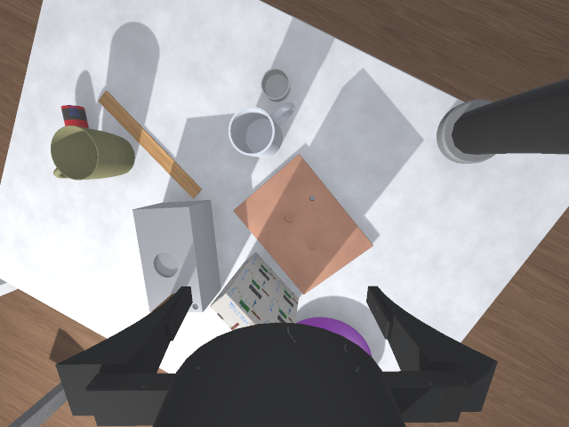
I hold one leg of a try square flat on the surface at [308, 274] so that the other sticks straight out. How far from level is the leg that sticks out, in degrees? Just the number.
90
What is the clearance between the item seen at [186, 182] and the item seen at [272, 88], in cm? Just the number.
19
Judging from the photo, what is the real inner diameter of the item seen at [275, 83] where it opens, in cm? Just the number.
4
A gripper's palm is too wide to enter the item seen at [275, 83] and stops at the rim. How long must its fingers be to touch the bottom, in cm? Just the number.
2
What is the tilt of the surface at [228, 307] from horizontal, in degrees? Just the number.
0
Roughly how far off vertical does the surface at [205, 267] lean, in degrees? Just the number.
0
